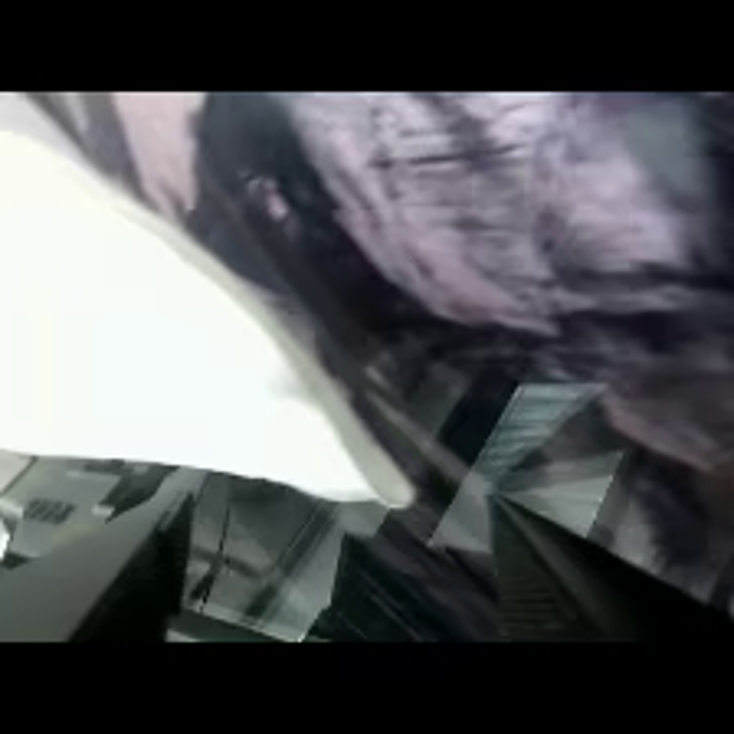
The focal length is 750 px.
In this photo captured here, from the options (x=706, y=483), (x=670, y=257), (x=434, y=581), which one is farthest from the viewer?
(x=434, y=581)

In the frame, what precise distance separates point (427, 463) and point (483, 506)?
0.062 feet

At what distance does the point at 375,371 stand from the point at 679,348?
71 millimetres

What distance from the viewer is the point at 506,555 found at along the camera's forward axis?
176mm

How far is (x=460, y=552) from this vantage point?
22.6cm

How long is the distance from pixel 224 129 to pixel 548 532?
0.351 ft

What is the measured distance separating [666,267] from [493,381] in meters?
0.049

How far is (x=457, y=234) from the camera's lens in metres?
0.141

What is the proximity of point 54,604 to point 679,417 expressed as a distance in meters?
0.126

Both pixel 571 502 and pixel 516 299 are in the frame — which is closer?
pixel 516 299

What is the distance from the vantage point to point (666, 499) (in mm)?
161

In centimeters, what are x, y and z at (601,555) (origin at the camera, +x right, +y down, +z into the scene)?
(5.4, 2.8, 14.4)

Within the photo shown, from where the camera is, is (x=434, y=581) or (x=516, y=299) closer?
(x=516, y=299)

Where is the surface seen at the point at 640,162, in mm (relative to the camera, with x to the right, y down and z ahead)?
(48, -37, 113)

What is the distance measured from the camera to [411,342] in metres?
0.169

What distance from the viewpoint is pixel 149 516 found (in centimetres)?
19.5

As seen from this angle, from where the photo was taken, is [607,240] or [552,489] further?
[552,489]

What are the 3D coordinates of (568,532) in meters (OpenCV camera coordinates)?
(0.052, 0.026, 0.157)

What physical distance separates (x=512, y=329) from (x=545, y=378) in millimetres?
14

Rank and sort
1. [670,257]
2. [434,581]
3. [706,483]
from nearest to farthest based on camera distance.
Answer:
[670,257], [706,483], [434,581]

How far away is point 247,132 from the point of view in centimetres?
15.1

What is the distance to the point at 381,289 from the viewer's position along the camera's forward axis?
0.532 ft

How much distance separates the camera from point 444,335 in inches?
6.39
